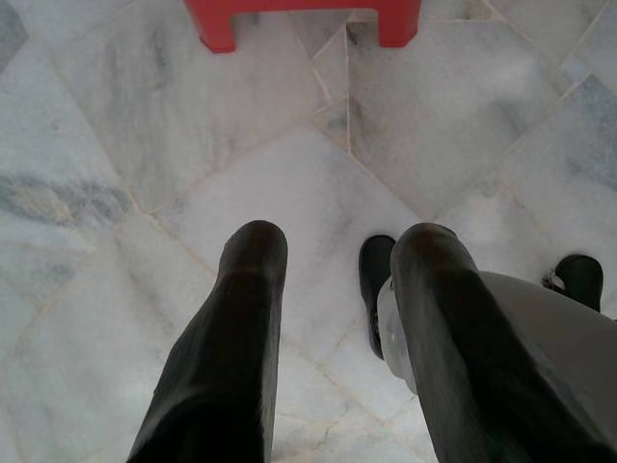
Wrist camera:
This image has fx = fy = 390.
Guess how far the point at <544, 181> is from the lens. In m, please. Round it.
0.61 metres

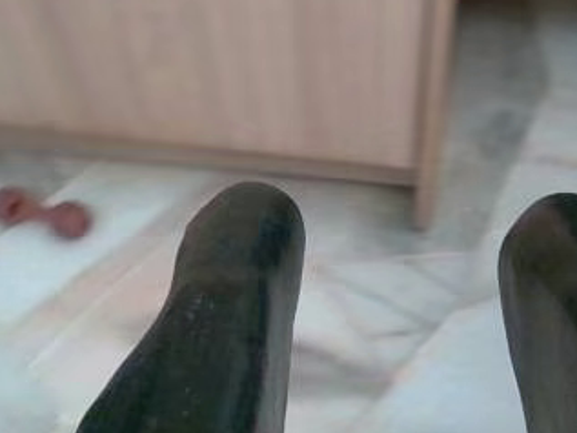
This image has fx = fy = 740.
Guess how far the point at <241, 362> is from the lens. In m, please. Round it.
0.06 metres

